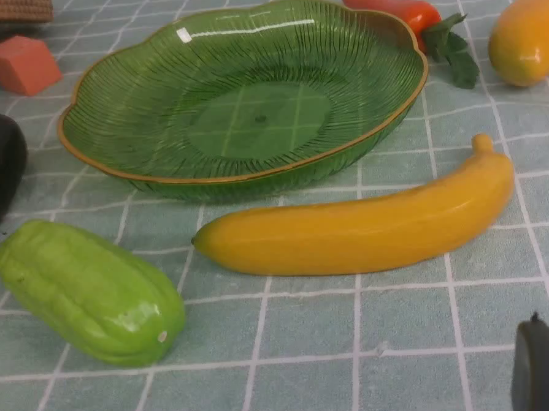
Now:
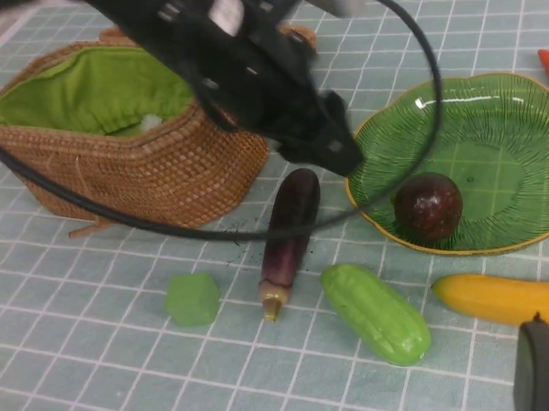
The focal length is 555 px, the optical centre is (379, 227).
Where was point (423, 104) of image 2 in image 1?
[189, 37]
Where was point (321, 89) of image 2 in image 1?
[60, 55]
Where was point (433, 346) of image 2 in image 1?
[196, 330]
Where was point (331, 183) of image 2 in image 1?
[56, 150]
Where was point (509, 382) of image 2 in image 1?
[324, 356]
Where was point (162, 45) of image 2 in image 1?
moved
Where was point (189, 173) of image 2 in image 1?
out of view
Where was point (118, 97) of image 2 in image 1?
out of view
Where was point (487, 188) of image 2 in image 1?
[284, 125]
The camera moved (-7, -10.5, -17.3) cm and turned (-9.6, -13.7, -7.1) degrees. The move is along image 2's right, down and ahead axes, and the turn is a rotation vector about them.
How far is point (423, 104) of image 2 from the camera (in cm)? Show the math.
Match in image 1: (189, 37)
Lens distortion: small
With the camera's turn undone = (189, 37) rotated by (9.6, 13.7, 7.1) degrees = (351, -77)
Parallax in y = -77 - 104 = -181 px
Pixels from centre = -77 - 227 = -304 px
Depth = (focal length × move down - pixels from centre × move ahead) / parallax = (555 × (-10.5) - (-304) × (-17.3)) / (-181) = (-5827.5 - 5259.2) / (-181) = -11086.7 / (-181) = 61.3 cm
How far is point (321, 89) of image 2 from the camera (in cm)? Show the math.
Match in image 1: (60, 55)
Lens distortion: small
With the camera's turn undone = (60, 55) rotated by (9.6, 13.7, 7.1) degrees = (230, -61)
Parallax in y = -61 - 89 = -150 px
Pixels from centre = -61 - 227 = -288 px
Depth = (focal length × move down - pixels from centre × move ahead) / parallax = (555 × (-10.5) - (-288) × (-17.3)) / (-150) = (-5827.5 - 4982.4) / (-150) = -10809.9 / (-150) = 72.1 cm
